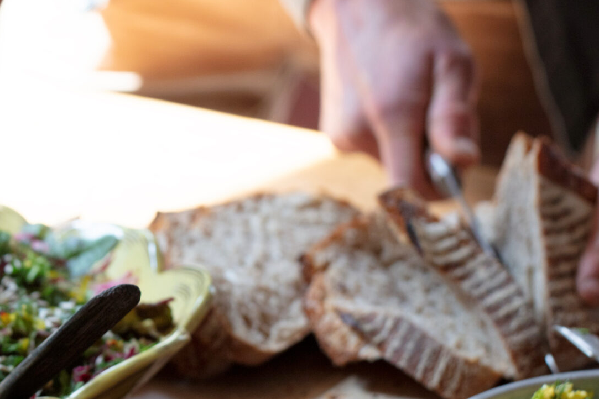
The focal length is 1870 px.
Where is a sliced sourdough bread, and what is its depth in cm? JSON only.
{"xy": [547, 237], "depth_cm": 129.3}
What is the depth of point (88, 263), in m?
1.28
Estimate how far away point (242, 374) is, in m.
1.33
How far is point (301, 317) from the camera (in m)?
1.33
